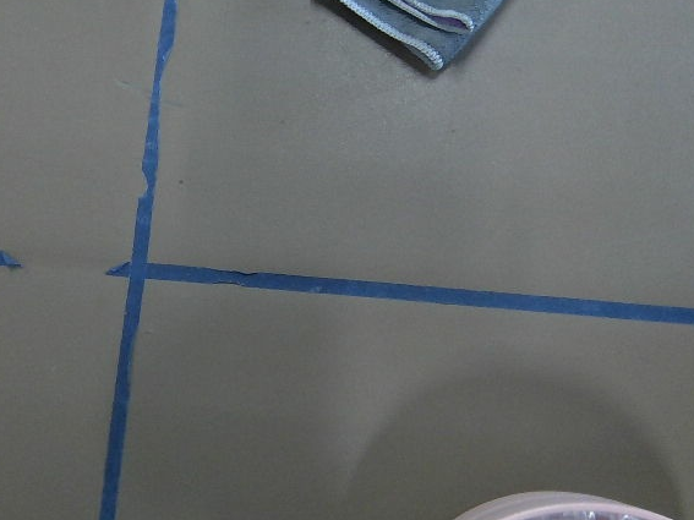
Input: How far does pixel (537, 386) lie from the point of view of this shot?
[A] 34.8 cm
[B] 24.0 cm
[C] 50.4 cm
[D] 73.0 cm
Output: A
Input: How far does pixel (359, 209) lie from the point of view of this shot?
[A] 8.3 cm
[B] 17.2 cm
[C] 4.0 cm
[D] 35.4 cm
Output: D
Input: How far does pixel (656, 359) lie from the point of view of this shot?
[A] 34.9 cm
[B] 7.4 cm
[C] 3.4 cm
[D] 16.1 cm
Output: A
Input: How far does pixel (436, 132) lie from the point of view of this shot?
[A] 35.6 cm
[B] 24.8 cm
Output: A
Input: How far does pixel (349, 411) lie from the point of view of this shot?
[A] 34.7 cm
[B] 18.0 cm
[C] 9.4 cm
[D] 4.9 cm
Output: A
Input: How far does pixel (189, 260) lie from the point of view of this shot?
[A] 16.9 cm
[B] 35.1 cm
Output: B
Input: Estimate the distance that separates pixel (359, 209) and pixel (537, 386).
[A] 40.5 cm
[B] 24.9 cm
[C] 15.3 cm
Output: C
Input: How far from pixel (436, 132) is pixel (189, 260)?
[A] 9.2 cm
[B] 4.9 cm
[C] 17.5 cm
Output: C
